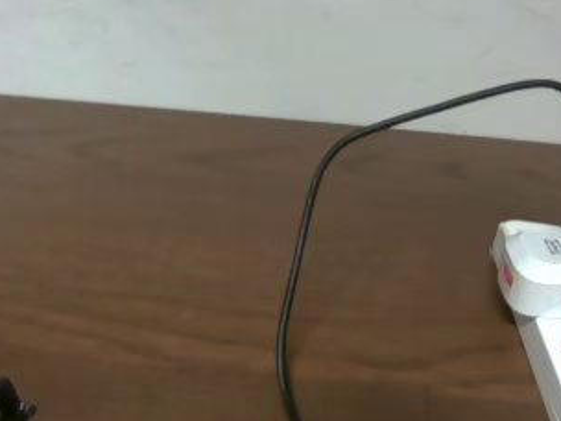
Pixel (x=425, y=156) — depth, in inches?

around 21.5 in

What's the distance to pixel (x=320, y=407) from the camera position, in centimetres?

around 29.8 cm

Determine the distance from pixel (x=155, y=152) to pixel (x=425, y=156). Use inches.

around 9.6 in

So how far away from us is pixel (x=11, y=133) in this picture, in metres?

around 0.559 m

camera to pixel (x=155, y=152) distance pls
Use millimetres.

around 536 mm

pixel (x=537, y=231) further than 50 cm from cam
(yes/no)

no

